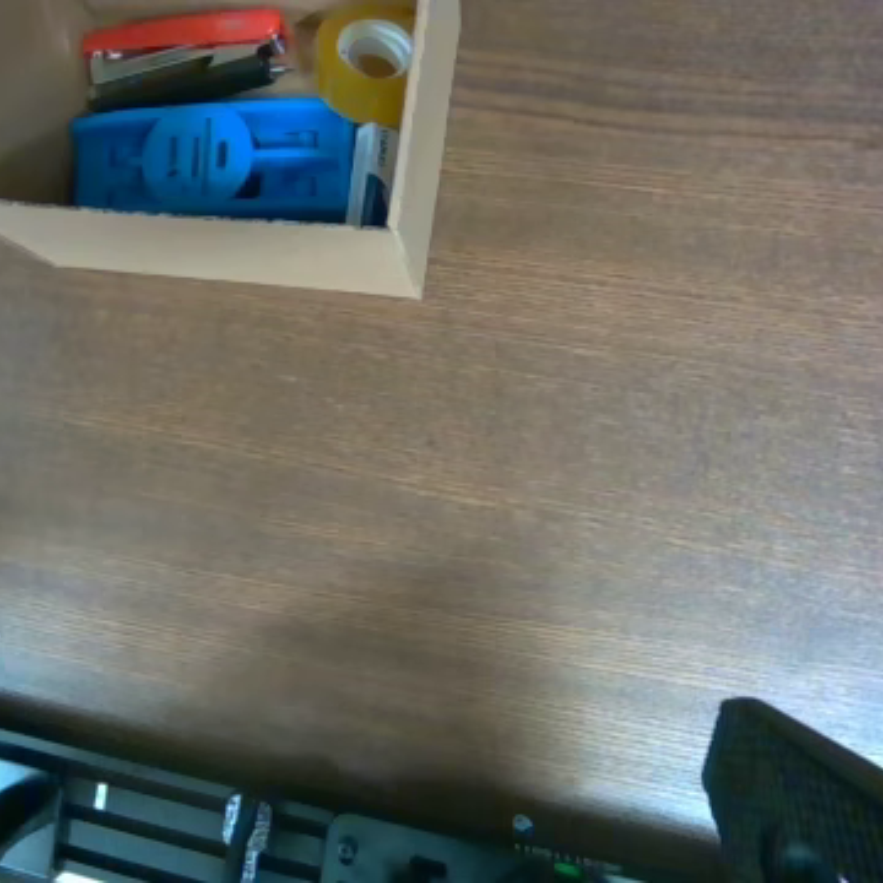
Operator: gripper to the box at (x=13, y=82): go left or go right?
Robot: left
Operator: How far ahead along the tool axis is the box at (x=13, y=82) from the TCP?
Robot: 31.8 centimetres
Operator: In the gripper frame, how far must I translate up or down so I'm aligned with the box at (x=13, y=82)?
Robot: 7.0 centimetres up
